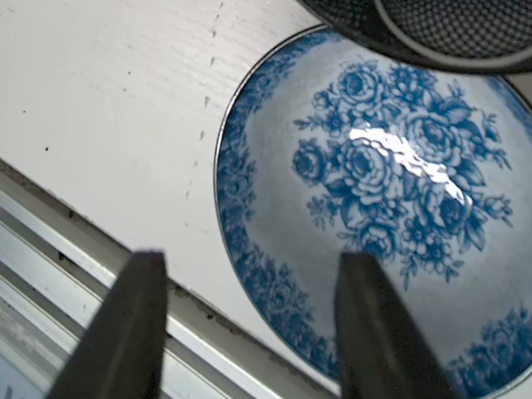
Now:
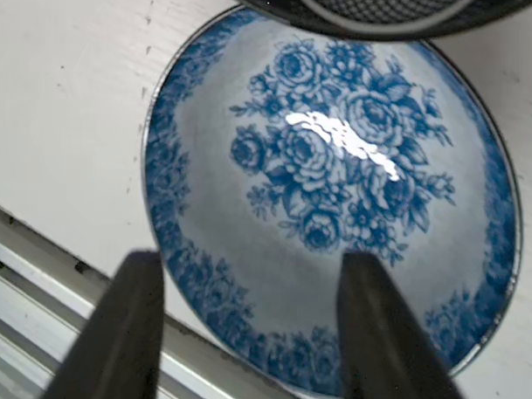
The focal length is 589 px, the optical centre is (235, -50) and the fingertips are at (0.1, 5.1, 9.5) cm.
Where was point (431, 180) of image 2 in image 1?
[488, 201]
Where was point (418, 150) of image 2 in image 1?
[476, 172]
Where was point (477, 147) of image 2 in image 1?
out of view
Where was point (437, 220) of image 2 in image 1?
[493, 240]
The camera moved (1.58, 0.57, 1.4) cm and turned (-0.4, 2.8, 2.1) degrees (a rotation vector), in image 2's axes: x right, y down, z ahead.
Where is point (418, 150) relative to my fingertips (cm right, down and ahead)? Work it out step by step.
In image 1: (476, 172)
Lens distortion: small
Without the rotation = (476, 172) rotated by (0.4, -2.8, -2.1) degrees = (450, 155)
Parallax in x = 450 - 418 = 32 px
Pixels from centre = 450 - 235 = 215 px
Depth = (focal length * move right - pixels from centre * move ahead) / parallax = (589 * 1.58 - 215 * 1.4) / 32 = (930.62 - 301) / 32 = 629.62 / 32 = 19.7 cm
Right of the camera ~ 6.1 cm
Down from the camera ~ 6.3 cm
Offset = (right, down, depth) - fingertips = (6.1, 6.3, 19.7) - (0.1, 5.1, 9.5) = (6.0, 1.2, 10.2) cm
Would closing now pinch that exact spot? no
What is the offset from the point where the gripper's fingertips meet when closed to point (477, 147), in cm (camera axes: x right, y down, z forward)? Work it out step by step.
In image 1: out of view, so can't triangulate
Estimated depth ~ 17.2 cm
Right of the camera ~ 7.1 cm
Down from the camera ~ 5.4 cm
Offset = (right, down, depth) - fingertips = (7.1, 5.4, 17.2) - (0.1, 5.1, 9.5) = (7.0, 0.3, 7.7) cm
Would closing now pinch that exact spot? no
